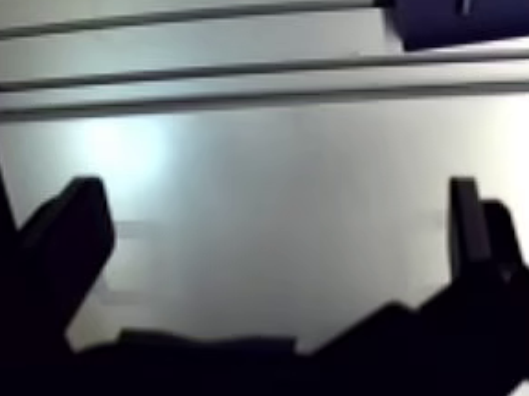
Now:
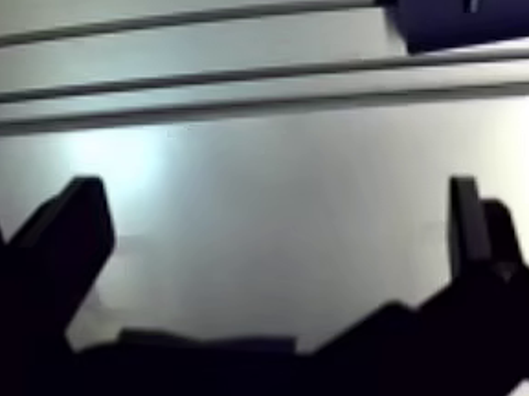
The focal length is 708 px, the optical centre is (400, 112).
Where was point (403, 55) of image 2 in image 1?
[399, 54]
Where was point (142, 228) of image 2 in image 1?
[150, 215]
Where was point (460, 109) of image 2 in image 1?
[451, 105]
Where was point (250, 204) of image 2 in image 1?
[253, 192]
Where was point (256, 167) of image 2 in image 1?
[259, 157]
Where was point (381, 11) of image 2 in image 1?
[379, 12]
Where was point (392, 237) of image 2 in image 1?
[385, 226]
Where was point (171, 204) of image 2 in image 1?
[178, 190]
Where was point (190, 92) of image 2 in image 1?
[199, 84]
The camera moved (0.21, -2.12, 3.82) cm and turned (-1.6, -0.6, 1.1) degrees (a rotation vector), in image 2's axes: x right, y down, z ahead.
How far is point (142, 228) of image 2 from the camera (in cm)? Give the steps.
In image 1: (150, 215)
Lens distortion: too large to triangulate
Depth ~ 58.2 cm
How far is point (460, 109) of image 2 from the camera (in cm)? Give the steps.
In image 1: (451, 105)
Lens distortion: small
With the camera's turn undone = (451, 105) rotated by (1.6, 0.6, -1.1) degrees = (458, 84)
Parallax in y = 84 - 109 = -25 px
Pixels from centre = 84 - 112 = -28 px
Depth = (focal length * move down - pixels from centre * move ahead) / parallax = (708 * (-2.12) - (-28) * 3.82) / (-25) = (-1500.96 - (-106.96)) / (-25) = -1394 / (-25) = 55.8 cm
